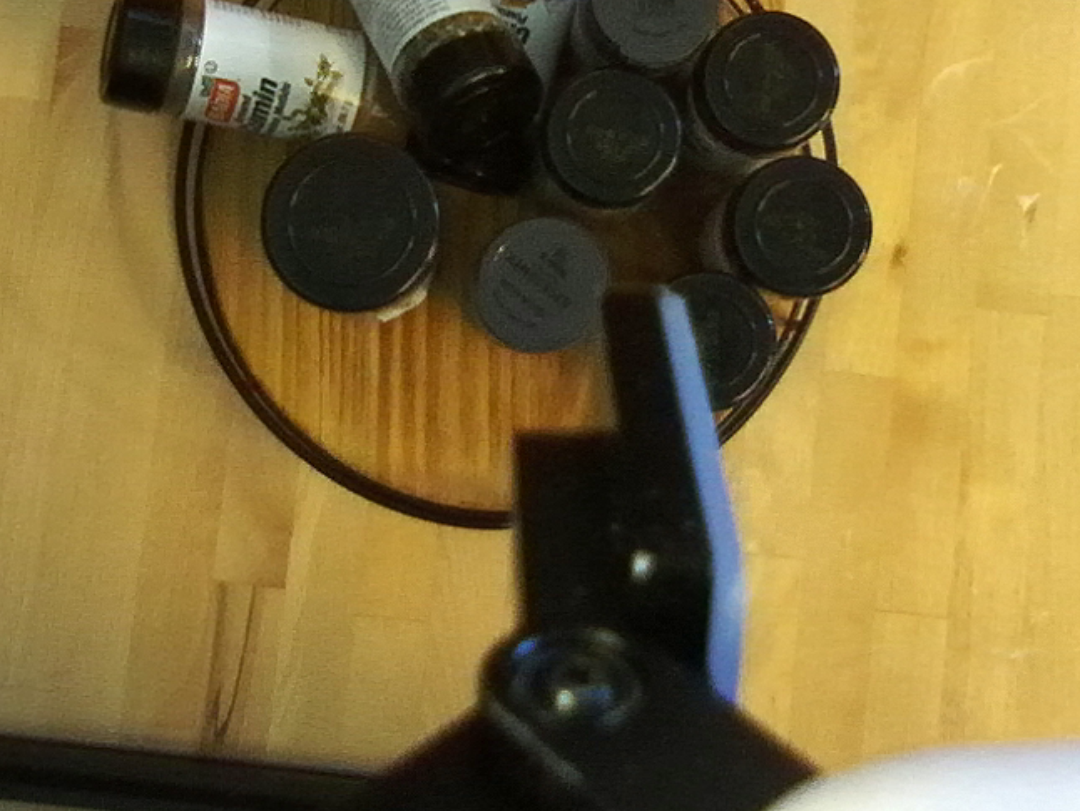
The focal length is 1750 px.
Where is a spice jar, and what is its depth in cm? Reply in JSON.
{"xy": [442, 37], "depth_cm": 57.1}
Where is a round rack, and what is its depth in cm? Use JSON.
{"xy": [397, 402], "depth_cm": 66.3}
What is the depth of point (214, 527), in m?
0.674
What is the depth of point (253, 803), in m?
0.650
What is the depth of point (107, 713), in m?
0.669
